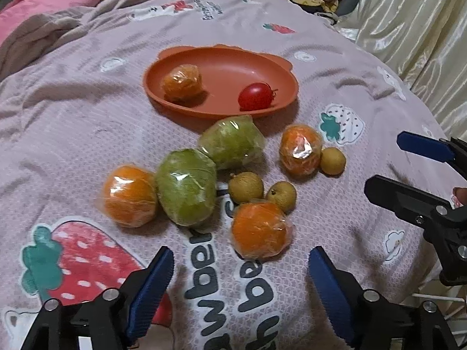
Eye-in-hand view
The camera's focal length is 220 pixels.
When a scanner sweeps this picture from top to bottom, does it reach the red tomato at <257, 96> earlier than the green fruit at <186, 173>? yes
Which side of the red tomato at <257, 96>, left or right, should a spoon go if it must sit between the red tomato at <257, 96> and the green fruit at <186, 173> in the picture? left
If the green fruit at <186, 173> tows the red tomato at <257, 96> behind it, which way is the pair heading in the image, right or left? left
